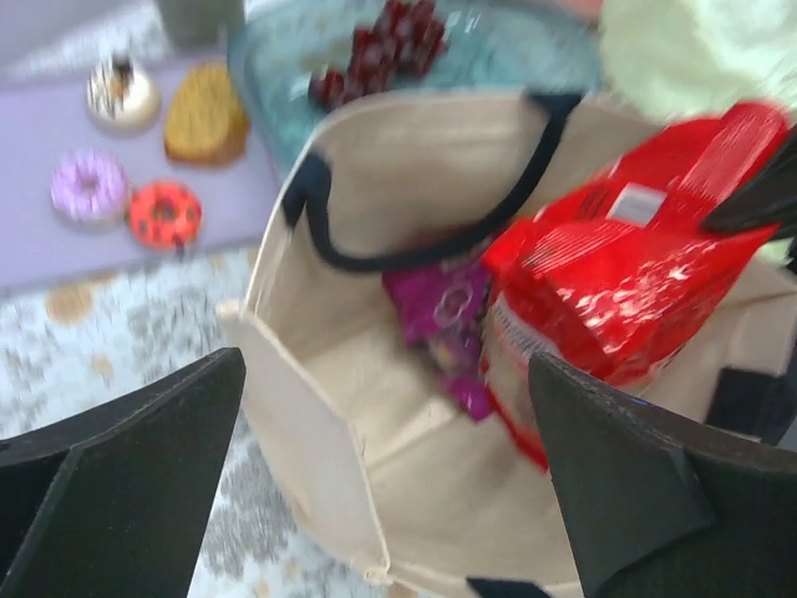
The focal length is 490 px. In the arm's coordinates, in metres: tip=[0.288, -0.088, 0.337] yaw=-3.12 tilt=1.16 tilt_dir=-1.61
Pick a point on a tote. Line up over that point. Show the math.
Tote: at (421, 495)
Spot straight below the gripper: (333, 415)
Offset right in the image ≈ 0.084 m
Offset up in the image ≈ -0.072 m
Image right, in the arm's axes = (cos(yaw), sin(yaw)) = (cos(-3.12), sin(-3.12)) = (-1.000, -0.022)
Image up, in the arm's axes = (-sin(yaw), cos(yaw)) = (0.022, -1.000)
Move = offset right * image right + offset up * image up = 0.084 * (-1.000, -0.022) + (-0.072) * (0.022, -1.000) = (-0.086, 0.070) m
Target = tip + move = (0.288, -0.088) + (-0.086, 0.070) = (0.202, -0.018) m
Length of the move = sqrt((-0.086)^2 + 0.070^2) = 0.111 m
Already lined up (within 0.02 m)? 0.111 >= 0.02, so no
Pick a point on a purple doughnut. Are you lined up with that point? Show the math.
Purple doughnut: at (90, 187)
Spot straight below the gripper: (333, 415)
Offset right in the image ≈ -0.234 m
Offset up in the image ≈ 0.198 m
Image right, in the arm's axes = (cos(yaw), sin(yaw)) = (cos(-3.12), sin(-3.12)) = (-1.000, -0.022)
Image up, in the arm's axes = (-sin(yaw), cos(yaw)) = (0.022, -1.000)
Move = offset right * image right + offset up * image up = -0.234 * (-1.000, -0.022) + 0.198 * (0.022, -1.000) = (0.238, -0.193) m
Target = tip + move = (0.288, -0.088) + (0.238, -0.193) = (0.526, -0.281) m
Length of the move = sqrt(0.238^2 + (-0.193)^2) = 0.306 m
Lined up (within 0.02 m)? 0.306 >= 0.02, so no
